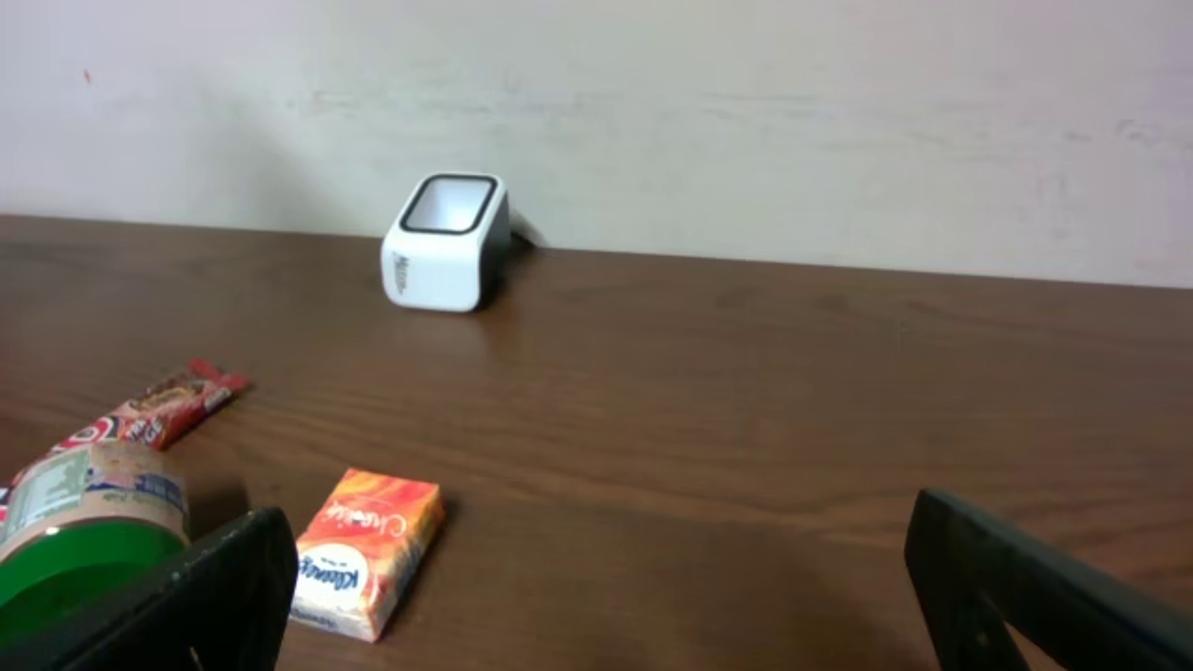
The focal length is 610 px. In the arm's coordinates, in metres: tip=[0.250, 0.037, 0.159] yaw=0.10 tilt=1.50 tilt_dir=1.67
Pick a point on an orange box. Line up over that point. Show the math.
Orange box: pixel (366, 537)
Where the gripper would land: below the picture
Error right in the picture: about -0.107 m
Error up in the picture: about 0.128 m
Picture right, in the arm's axes = (cos(yaw), sin(yaw)) = (cos(0.10), sin(0.10)) = (0.995, 0.100)
Picture up, in the arm's axes = (-sin(yaw), cos(yaw)) = (-0.100, 0.995)
Move = error right * picture right + error up * picture up = -0.107 * (0.995, 0.100) + 0.128 * (-0.100, 0.995) = (-0.119, 0.117) m
New position = tip + move = (0.250, 0.037) + (-0.119, 0.117) = (0.131, 0.154) m
Distance to move = sqrt((-0.119)^2 + 0.117^2) = 0.167 m
Lined up to begin with (within 0.02 m)? 0.167 >= 0.02, so no
